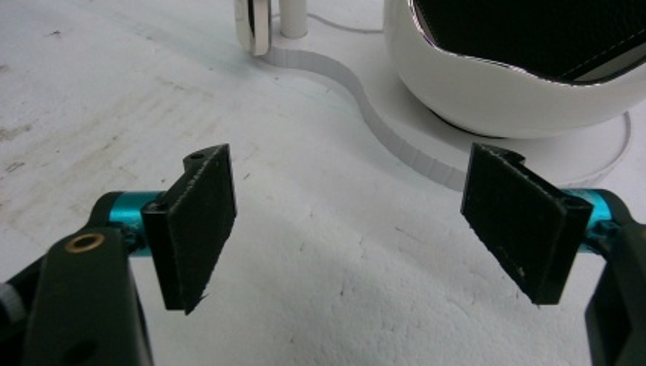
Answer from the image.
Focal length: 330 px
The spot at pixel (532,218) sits 7.9 cm from the camera.
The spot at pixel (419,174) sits 18.4 cm from the camera.
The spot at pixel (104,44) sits 25.4 cm from the camera.
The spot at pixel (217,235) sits 9.6 cm from the camera.
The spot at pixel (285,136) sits 19.9 cm from the camera.
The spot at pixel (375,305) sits 14.0 cm from the camera.
